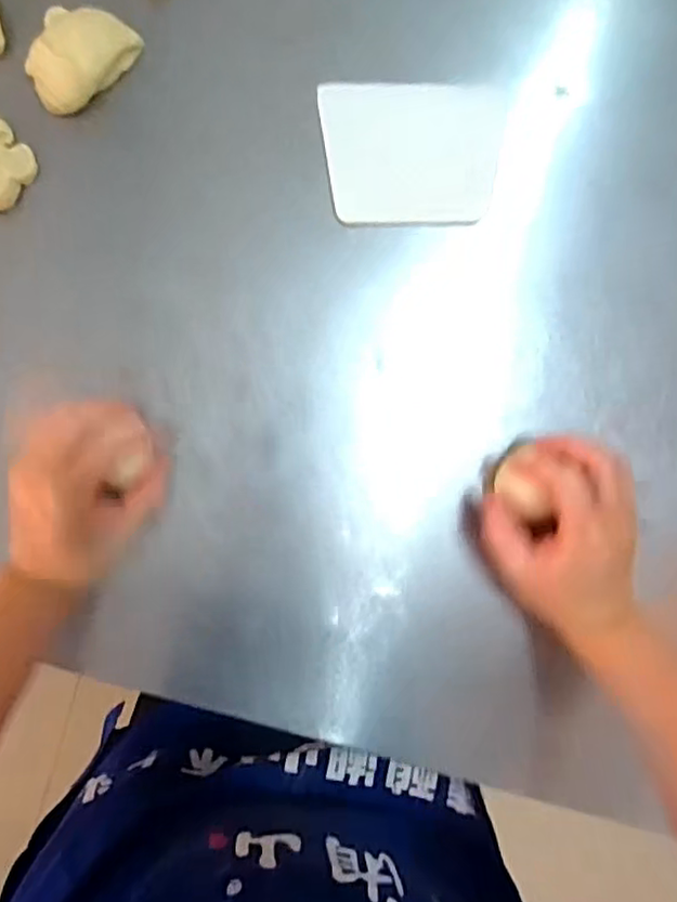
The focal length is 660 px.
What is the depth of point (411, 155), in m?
0.479
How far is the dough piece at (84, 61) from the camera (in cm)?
44.2
